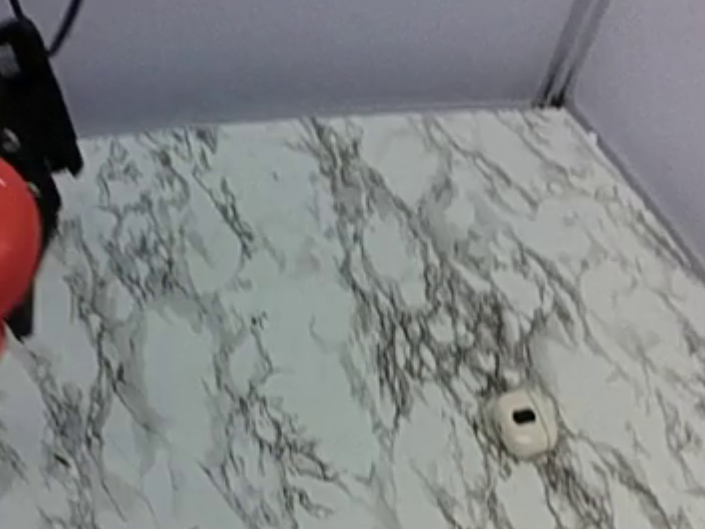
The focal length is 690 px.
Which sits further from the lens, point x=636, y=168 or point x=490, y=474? point x=636, y=168
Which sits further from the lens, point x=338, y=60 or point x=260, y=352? point x=338, y=60
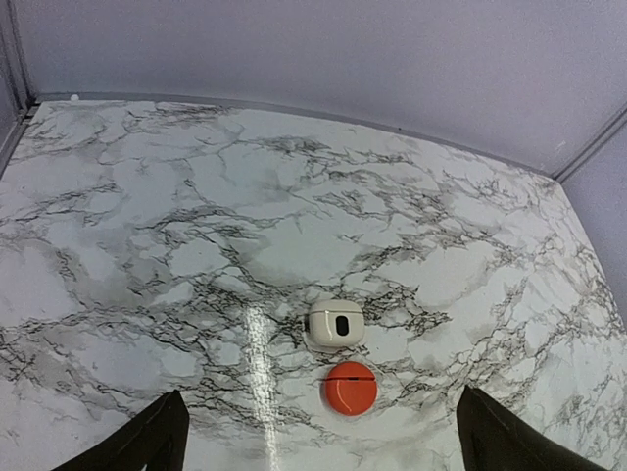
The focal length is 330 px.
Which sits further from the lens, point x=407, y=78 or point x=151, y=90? point x=407, y=78
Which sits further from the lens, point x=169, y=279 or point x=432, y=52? point x=432, y=52
